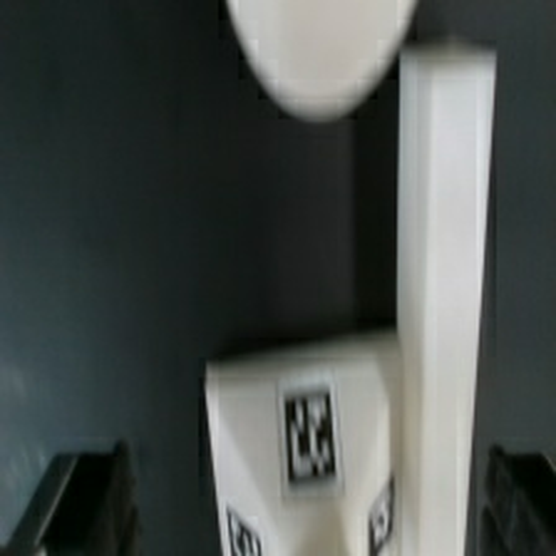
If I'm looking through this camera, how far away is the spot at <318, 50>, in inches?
It's 3.9 inches away.

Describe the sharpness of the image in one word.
Blurry

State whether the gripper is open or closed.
The gripper is open.

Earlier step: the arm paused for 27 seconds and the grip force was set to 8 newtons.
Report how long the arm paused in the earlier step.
27 seconds

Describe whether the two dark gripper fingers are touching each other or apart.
They are apart.

